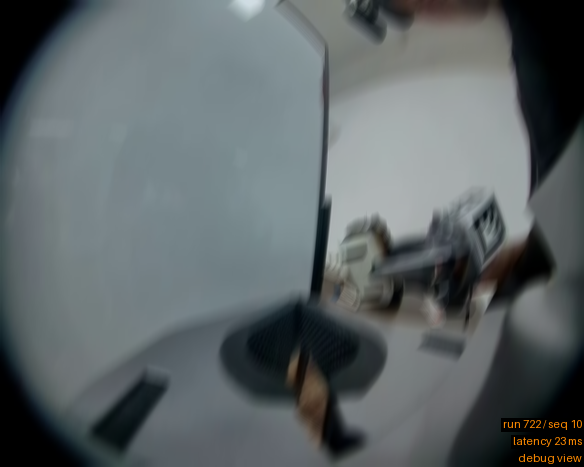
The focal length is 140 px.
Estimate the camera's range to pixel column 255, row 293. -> Roughly 0.204 m.
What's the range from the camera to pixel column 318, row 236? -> Estimated at 0.321 m.
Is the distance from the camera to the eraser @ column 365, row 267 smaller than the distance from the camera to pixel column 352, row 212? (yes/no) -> yes
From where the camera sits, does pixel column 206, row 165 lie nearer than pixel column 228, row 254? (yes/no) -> yes
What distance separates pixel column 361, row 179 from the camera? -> Close to 1.118 m.
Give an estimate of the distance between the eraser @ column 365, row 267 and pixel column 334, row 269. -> approx 0.783 m
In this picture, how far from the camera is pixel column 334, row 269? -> It's about 0.906 m away.
